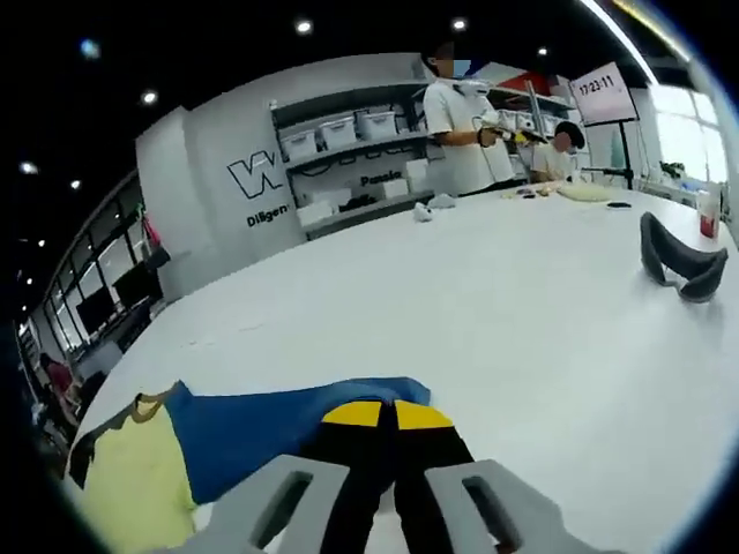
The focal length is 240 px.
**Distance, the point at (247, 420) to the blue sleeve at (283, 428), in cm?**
Measured point to point, the point at (247, 420) and the blue sleeve at (283, 428) are 5.2 centimeters apart.

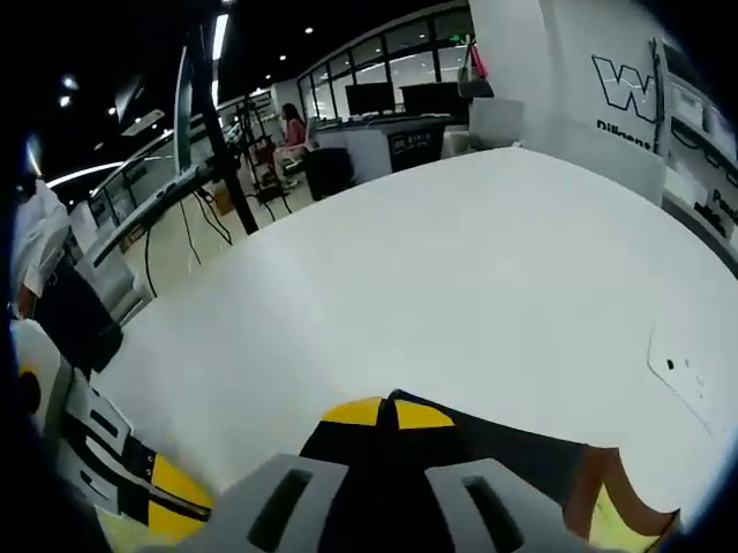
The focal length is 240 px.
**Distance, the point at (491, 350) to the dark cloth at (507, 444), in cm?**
Measured point to point, the point at (491, 350) and the dark cloth at (507, 444) are 6.1 centimeters apart.

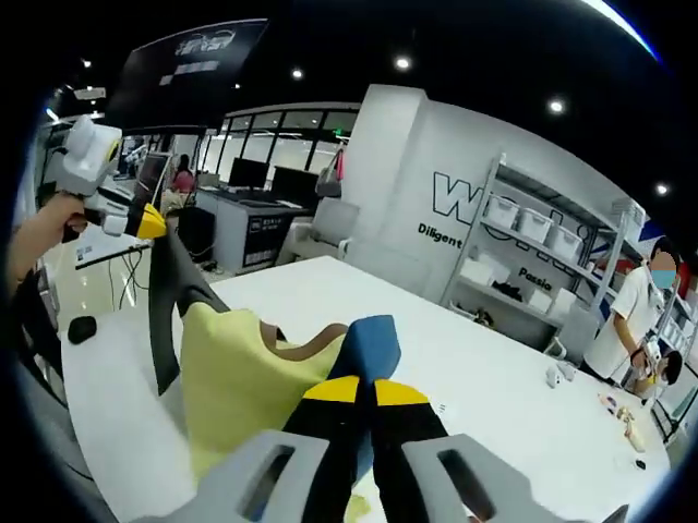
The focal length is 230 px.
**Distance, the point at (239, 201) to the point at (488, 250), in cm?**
Measured point to point, the point at (239, 201) and the point at (488, 250) are 264.8 centimeters apart.

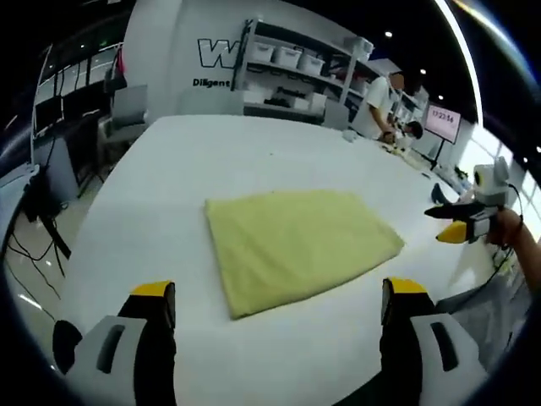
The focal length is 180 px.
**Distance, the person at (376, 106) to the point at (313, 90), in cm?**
Measured point to point, the person at (376, 106) and the point at (313, 90) are 172.5 centimeters apart.

